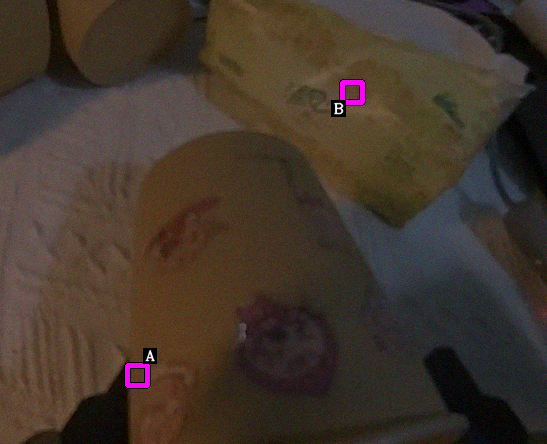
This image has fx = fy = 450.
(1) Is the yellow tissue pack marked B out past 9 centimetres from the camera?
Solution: yes
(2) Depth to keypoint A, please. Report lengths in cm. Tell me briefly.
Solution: I'd estimate 8.3 centimetres.
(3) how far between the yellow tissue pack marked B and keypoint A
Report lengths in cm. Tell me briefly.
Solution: Estimated: 11.8 centimetres.
